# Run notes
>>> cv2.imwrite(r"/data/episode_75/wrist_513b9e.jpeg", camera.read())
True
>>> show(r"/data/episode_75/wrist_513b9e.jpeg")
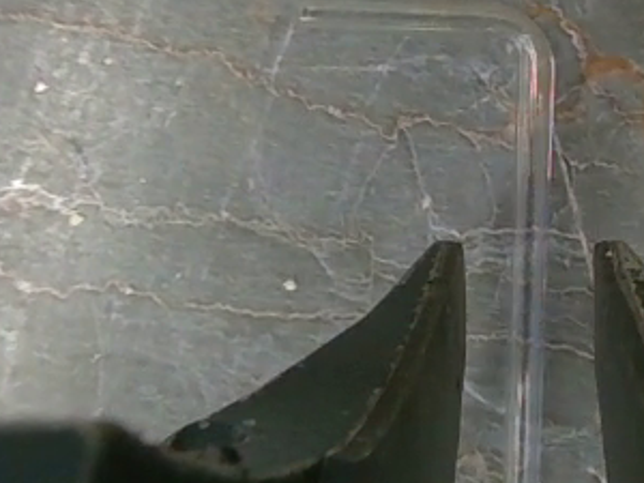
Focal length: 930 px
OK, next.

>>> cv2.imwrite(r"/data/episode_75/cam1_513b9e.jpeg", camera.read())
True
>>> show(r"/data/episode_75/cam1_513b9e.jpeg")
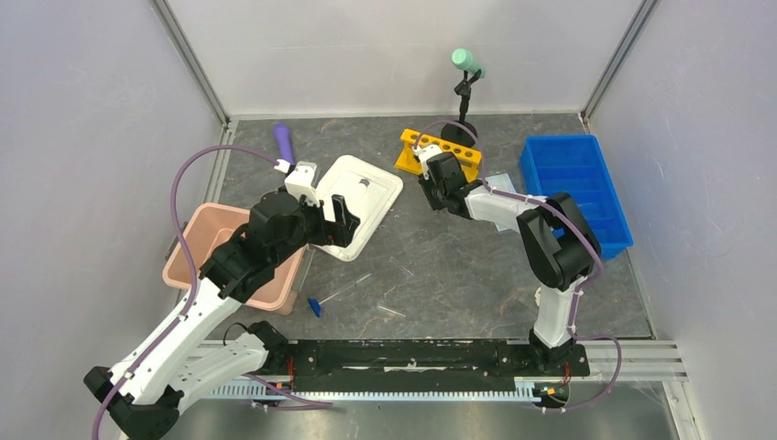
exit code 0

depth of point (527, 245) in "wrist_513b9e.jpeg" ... 176 mm
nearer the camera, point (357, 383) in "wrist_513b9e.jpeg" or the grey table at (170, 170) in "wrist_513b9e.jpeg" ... Point (357, 383) in "wrist_513b9e.jpeg"
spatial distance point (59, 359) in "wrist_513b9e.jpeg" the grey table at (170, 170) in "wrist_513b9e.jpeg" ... 41 mm
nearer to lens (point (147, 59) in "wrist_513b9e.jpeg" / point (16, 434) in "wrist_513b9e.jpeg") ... Point (16, 434) in "wrist_513b9e.jpeg"
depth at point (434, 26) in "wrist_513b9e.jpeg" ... 170 mm
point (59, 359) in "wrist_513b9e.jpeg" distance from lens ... 189 mm
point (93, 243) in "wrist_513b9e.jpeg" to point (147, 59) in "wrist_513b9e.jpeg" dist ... 35 mm
